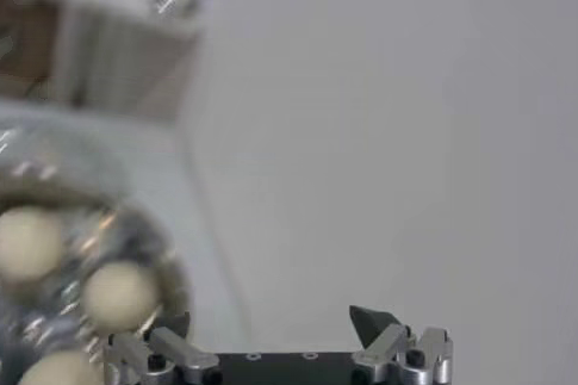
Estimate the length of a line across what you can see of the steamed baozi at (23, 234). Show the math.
Actual span ≈ 8.0 cm
Endpoints: (23, 206), (23, 281)
Span in pixels = 281 - 206 = 75 px
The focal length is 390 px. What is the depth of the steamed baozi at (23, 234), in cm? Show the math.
Distance from the camera = focal length × actual span / span in pixels = 390 × 8.0 / 75 = 41.6 cm
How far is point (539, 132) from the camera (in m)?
0.320
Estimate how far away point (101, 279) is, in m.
0.418
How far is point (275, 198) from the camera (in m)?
0.621
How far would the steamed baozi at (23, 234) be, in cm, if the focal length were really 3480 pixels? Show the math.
Distance from the camera = focal length × actual span / span in pixels = 3480 × 8.0 / 75 = 371.2 cm
